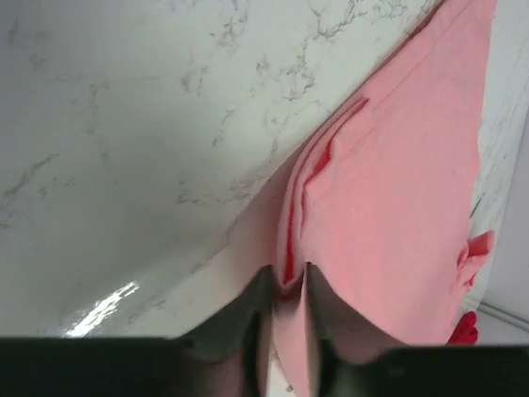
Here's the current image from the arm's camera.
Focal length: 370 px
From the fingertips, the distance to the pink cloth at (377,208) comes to 5.0 inches.
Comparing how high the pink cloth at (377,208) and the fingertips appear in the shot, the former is higher.
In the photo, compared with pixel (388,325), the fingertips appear higher.
